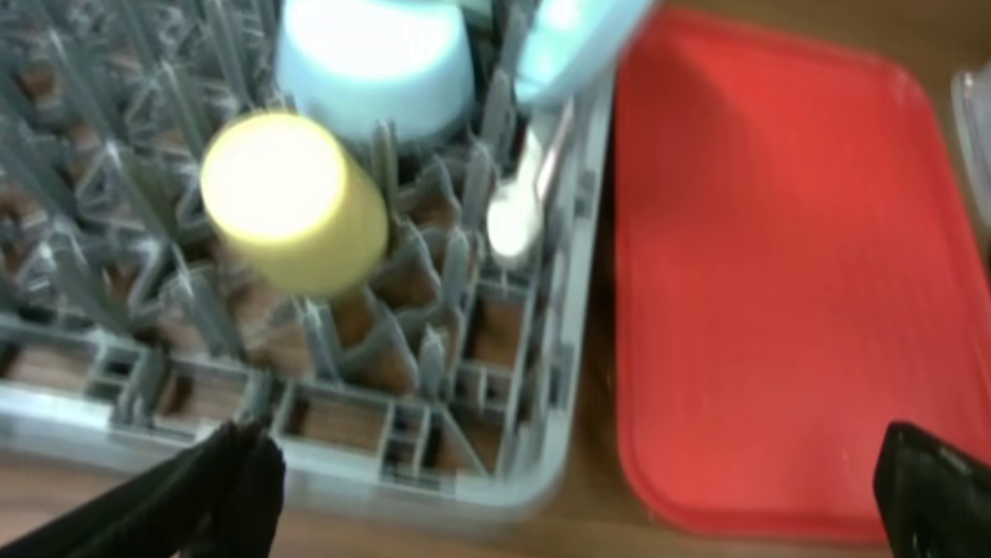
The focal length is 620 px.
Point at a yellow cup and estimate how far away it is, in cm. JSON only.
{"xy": [296, 206], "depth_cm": 25.1}
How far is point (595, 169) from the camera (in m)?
0.32
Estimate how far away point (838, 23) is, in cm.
60.8
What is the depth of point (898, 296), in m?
0.46
